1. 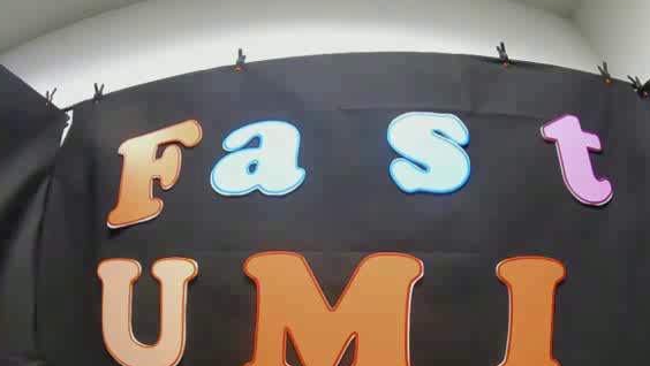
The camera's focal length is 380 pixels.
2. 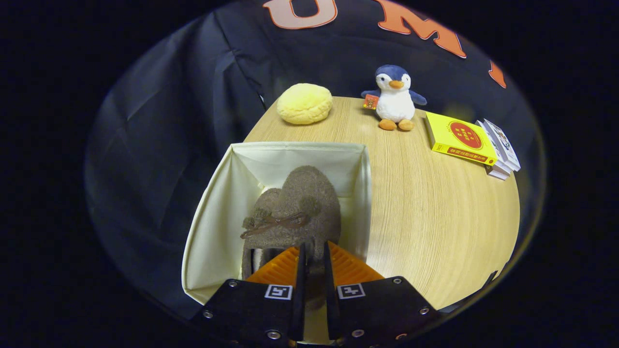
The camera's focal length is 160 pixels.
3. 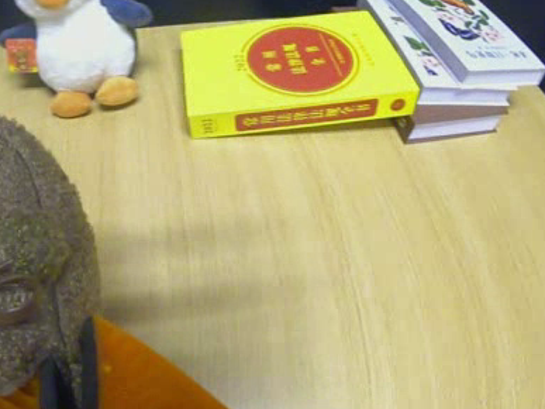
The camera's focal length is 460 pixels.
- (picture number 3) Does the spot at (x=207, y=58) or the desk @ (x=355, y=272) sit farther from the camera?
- the spot at (x=207, y=58)
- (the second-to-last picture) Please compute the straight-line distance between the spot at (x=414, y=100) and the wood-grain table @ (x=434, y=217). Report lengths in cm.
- 36.8 cm
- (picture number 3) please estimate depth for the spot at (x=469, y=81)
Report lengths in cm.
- 50.0 cm
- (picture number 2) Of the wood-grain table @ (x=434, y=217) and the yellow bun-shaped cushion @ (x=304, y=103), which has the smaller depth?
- the wood-grain table
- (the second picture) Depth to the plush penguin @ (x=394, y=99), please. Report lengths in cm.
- 34.7 cm
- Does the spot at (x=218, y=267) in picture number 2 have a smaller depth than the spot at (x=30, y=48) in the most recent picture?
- yes
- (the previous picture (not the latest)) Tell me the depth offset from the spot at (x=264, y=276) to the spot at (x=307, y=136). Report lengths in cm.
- 36.3 cm
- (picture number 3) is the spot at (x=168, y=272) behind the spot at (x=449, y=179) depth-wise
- no
